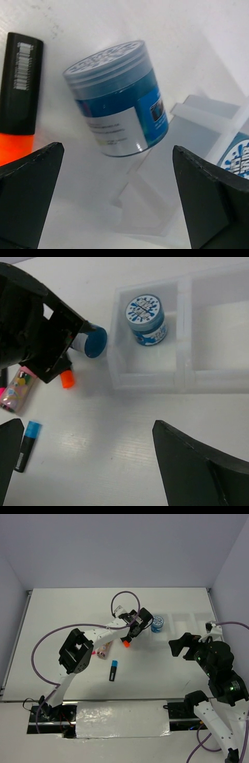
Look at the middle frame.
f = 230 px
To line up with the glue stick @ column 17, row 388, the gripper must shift left.
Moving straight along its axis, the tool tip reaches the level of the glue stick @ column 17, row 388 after 9.7 in.
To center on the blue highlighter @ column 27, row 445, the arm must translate left.
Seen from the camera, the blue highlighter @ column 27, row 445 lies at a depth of 18.4 in.
